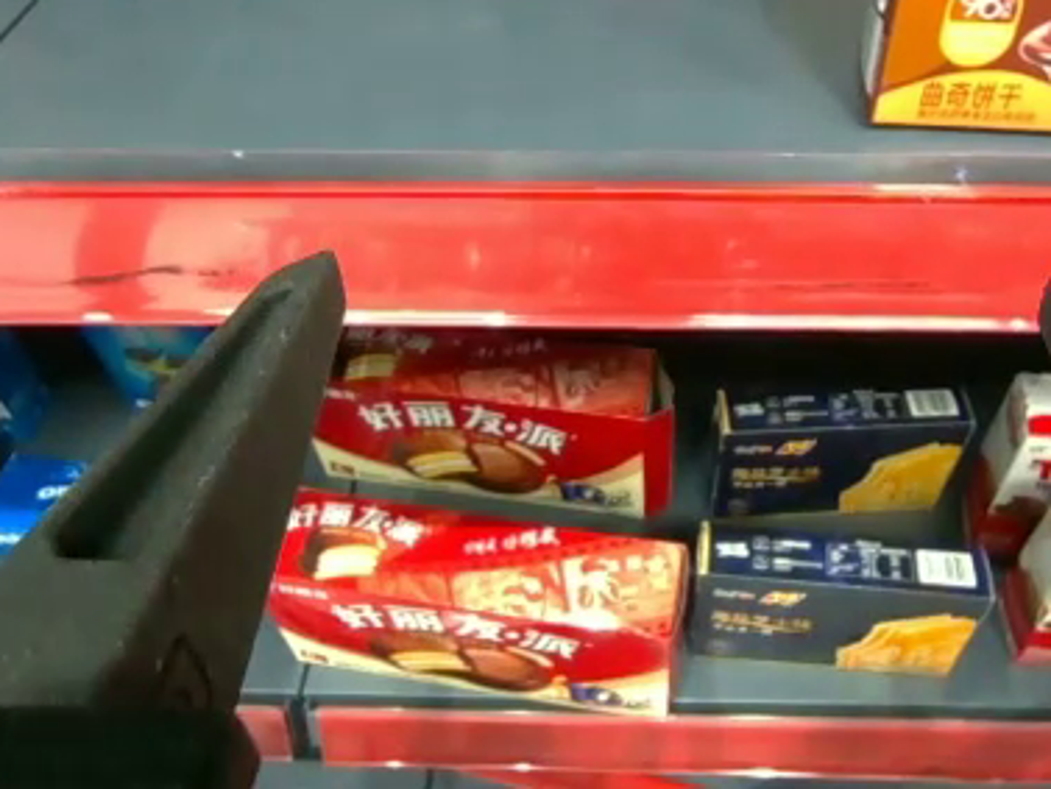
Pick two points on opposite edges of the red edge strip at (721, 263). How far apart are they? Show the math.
True size: about 4.1 cm
Edge pixels: (721, 327), (722, 188)
Size in the image = sqrt((722 - 721)^2 + (327 - 188)^2) = 139 px
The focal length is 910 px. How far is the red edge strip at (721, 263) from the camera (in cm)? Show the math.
Depth = focal length * true size / size in the image = 910 * 4.1 / 139 = 26.8 cm
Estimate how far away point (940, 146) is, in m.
0.245
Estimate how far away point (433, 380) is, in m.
0.583
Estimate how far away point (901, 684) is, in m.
0.558
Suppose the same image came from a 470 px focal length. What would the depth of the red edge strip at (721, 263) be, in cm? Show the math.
Depth = focal length * true size / size in the image = 470 * 4.1 / 139 = 13.9 cm
